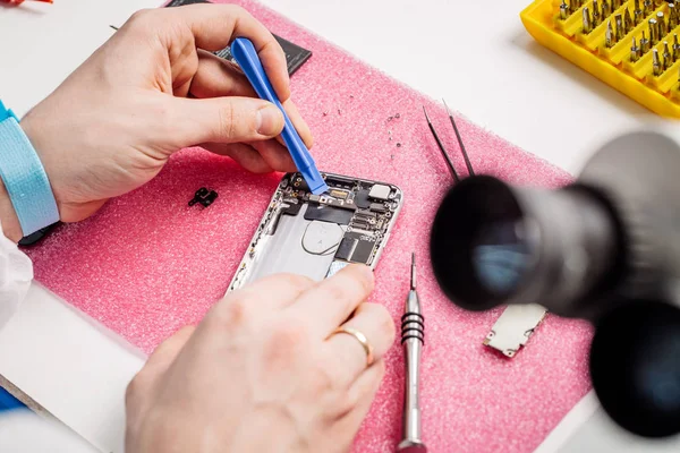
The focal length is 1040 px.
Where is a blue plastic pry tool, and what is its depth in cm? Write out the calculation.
Pixel: (270, 95)
Edges: (237, 37), (322, 193)
Size in pixels = sqrt((322 - 237)^2 + (193 - 37)^2) = 178 px
Actual size ≈ 8.7 cm
Distance = focal length * actual size / size in pixels = 1040 * 8.7 / 178 = 50.8 cm
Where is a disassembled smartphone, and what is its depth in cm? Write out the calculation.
Pixel: (321, 228)
Edges: (230, 284), (402, 196)
Size in pixels = sqrt((402 - 230)^2 + (284 - 196)^2) = 193 px
Actual size ≈ 9.3 cm
Distance = focal length * actual size / size in pixels = 1040 * 9.3 / 193 = 50.1 cm
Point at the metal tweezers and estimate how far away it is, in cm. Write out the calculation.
Pixel: (444, 150)
Edges: (424, 105), (470, 176)
Size in pixels = sqrt((470 - 424)^2 + (176 - 105)^2) = 85 px
Actual size ≈ 4.2 cm
Distance = focal length * actual size / size in pixels = 1040 * 4.2 / 85 = 51.4 cm
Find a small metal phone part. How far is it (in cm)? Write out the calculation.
Pixel: (515, 327)
Edges: (493, 348), (541, 306)
Size in pixels = sqrt((541 - 493)^2 + (348 - 306)^2) = 64 px
Actual size ≈ 2.9 cm
Distance = focal length * actual size / size in pixels = 1040 * 2.9 / 64 = 47.1 cm
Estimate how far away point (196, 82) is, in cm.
53.7
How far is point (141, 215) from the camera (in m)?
0.53
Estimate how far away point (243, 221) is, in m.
0.52
